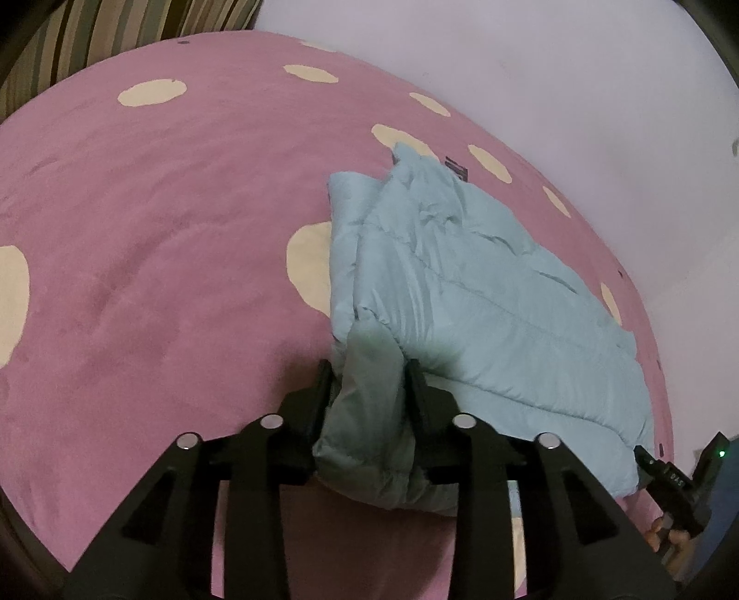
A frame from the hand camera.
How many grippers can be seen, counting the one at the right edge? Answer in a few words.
Two grippers

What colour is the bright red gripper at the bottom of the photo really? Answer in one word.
Black

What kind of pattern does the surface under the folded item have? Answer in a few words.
Pale spots on pink

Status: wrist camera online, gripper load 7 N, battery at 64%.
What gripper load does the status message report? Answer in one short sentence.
The gripper load is 7 N.

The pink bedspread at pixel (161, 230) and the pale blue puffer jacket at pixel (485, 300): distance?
0.212 m

